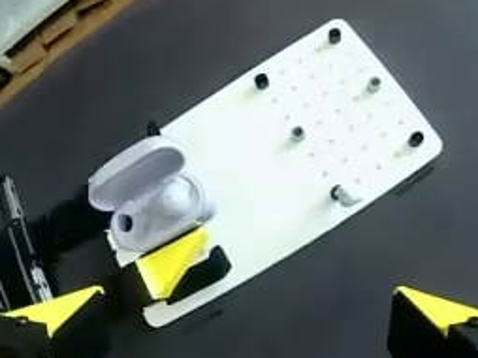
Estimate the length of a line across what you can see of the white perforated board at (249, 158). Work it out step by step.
Real size ≈ 15.8 cm
Opposite edges: (211, 96), (303, 245)
Size in the image = √((303 − 211)² + (245 − 96)²) = 175 px
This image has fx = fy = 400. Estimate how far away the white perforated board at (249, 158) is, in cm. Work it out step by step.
Depth = focal length × real size ÷ size in the image = 400 × 15.8 ÷ 175 = 36.1 cm
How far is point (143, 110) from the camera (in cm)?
38.6
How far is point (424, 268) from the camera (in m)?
0.296
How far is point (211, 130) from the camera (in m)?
0.358
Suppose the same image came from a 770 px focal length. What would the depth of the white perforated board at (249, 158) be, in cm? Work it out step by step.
Depth = focal length × real size ÷ size in the image = 770 × 15.8 ÷ 175 = 69.5 cm
